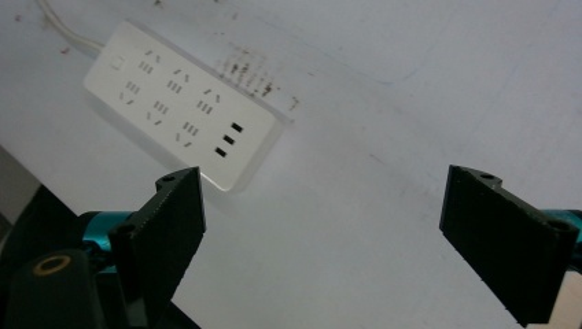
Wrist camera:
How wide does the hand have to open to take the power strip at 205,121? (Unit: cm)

approximately 8.9 centimetres

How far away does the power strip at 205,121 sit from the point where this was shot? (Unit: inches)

approximately 11.3 inches

